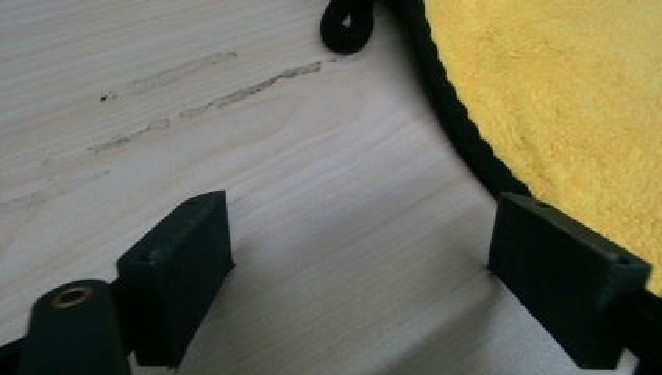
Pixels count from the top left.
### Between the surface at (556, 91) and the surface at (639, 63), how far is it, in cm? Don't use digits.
Five centimetres.

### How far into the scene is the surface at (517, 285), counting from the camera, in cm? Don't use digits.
Eight centimetres.

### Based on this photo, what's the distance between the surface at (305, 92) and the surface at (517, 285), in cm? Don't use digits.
Ten centimetres.

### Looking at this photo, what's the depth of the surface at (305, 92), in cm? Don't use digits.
Fourteen centimetres.

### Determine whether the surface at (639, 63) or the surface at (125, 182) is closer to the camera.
The surface at (125, 182).

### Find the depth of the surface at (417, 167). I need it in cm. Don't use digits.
Twelve centimetres.

